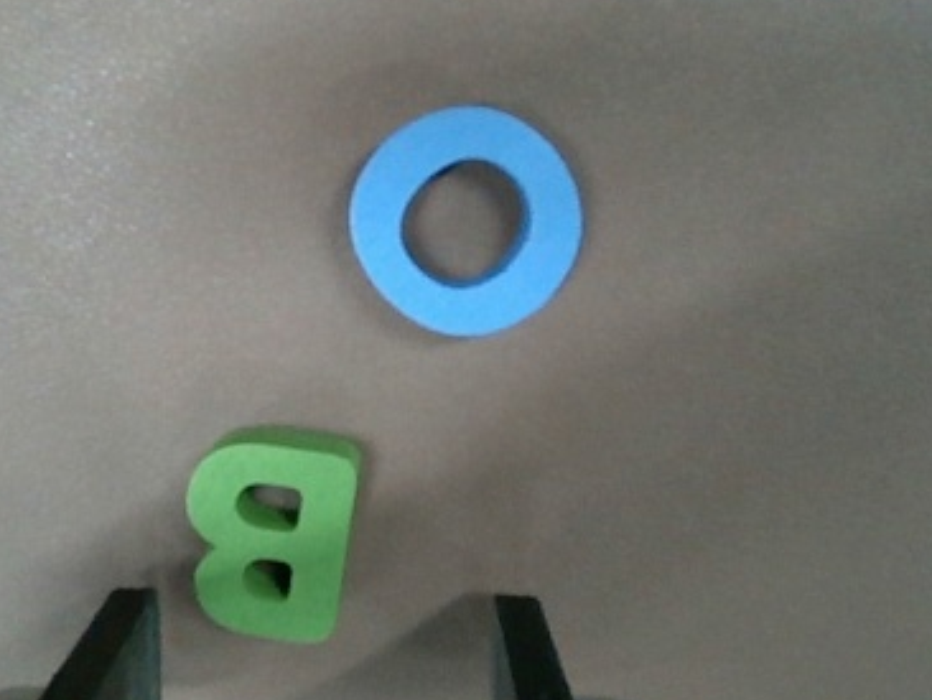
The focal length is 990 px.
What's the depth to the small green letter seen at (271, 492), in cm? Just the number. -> 15.4
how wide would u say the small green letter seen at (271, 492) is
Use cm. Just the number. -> 2.4
